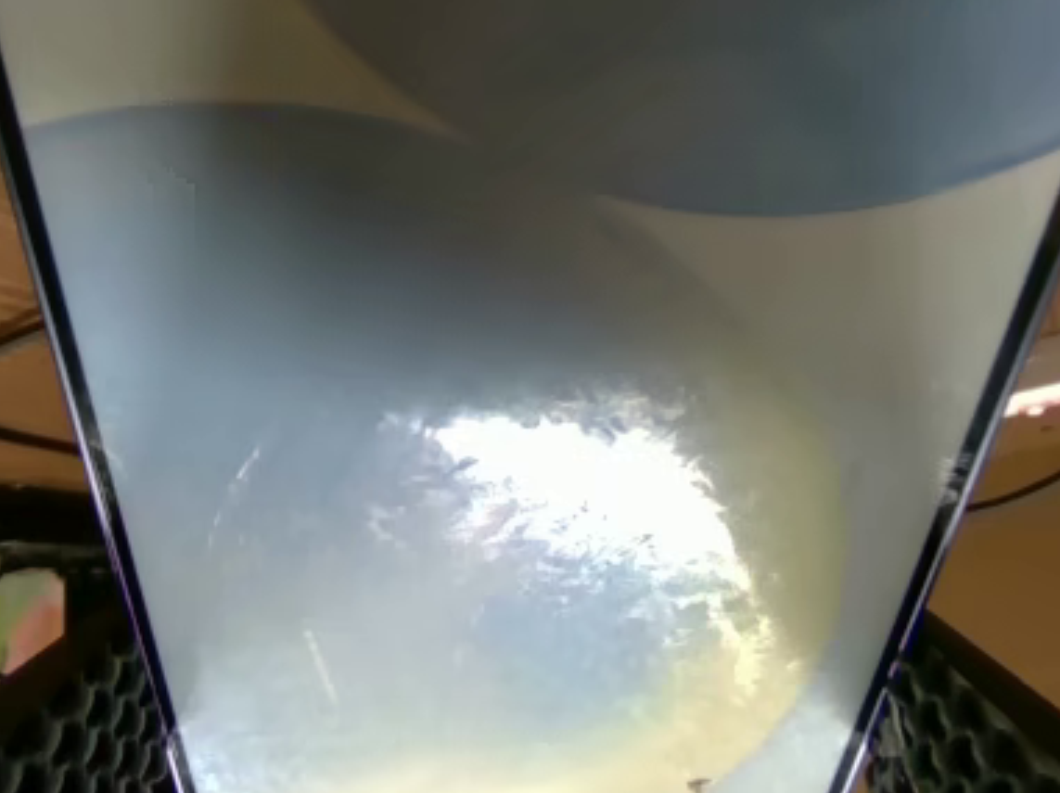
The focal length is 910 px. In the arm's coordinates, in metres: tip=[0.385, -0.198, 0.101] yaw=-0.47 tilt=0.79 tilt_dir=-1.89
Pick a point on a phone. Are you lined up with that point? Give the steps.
Phone: pixel (555, 154)
Spot straight below the gripper: (477, 661)
Gap right in the picture ≈ 0.010 m
Gap up in the picture ≈ 0.046 m
Picture right, in the arm's axes = (cos(yaw), sin(yaw)) = (cos(-0.47), sin(-0.47)) = (0.892, -0.453)
Picture up, in the arm's axes = (-sin(yaw), cos(yaw)) = (0.453, 0.892)
Move = gap right * picture right + gap up * picture up = 0.010 * (0.892, -0.453) + 0.046 * (0.453, 0.892) = (0.030, 0.037) m
Target = tip + move = (0.385, -0.198) + (0.030, 0.037) = (0.415, -0.161) m
Length of the move = sqrt(0.030^2 + 0.037^2) = 0.048 m
Lined up (within 0.02 m)? 0.048 >= 0.02, so no
